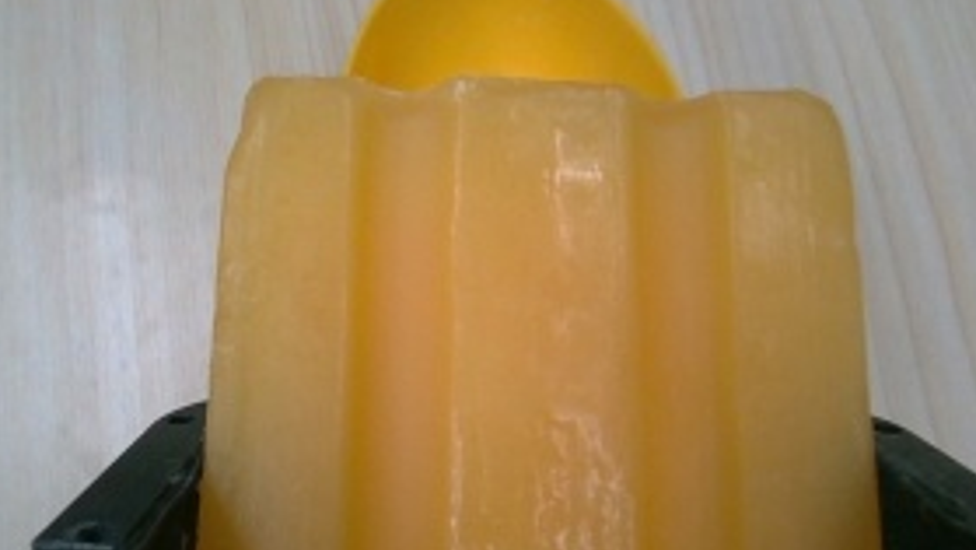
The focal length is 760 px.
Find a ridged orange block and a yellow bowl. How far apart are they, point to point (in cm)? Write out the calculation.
Ridged orange block: at (526, 474), depth ≈ 7.4 cm
Yellow bowl: at (508, 26), depth ≈ 16.8 cm
Gap across the image ≈ 8.8 cm
Depth gap = 16.8 - 7.4 = 9.4 cm
Straight-line distance = sqrt(gap across the image^2 + depth gap^2) = sqrt(8.8^2 + 9.4^2) = 12.9 cm
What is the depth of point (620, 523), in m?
0.07
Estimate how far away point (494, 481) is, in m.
0.07
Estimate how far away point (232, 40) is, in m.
0.23
